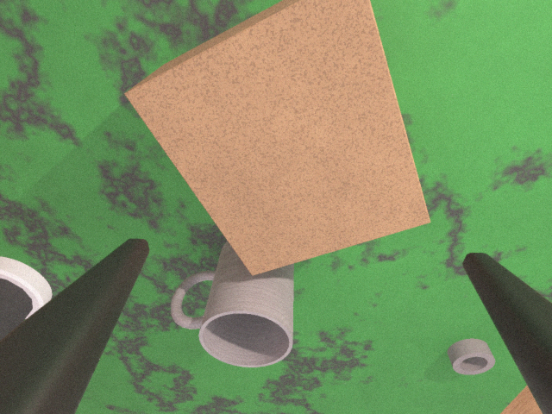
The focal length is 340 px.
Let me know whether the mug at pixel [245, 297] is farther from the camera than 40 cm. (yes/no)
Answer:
no
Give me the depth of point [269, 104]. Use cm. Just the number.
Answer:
19.8
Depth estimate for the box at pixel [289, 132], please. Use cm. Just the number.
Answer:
20.7
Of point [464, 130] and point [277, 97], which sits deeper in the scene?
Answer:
point [464, 130]
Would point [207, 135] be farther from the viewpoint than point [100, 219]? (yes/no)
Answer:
no
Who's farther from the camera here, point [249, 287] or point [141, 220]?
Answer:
point [141, 220]
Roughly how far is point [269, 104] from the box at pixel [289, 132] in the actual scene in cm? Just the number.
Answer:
2.0
